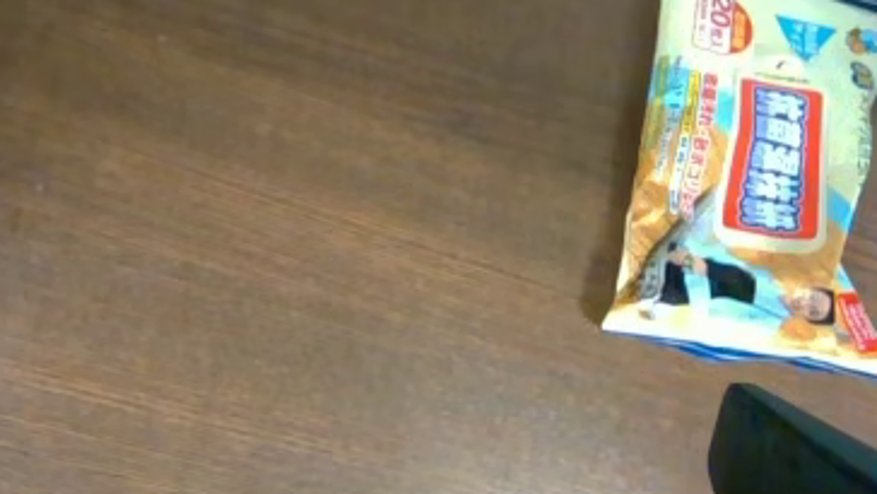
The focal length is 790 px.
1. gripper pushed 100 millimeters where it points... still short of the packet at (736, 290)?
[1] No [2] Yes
2
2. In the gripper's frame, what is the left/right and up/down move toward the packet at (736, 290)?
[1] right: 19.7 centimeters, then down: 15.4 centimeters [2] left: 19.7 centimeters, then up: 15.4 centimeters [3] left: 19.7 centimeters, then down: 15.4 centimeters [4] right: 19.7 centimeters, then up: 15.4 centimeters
1
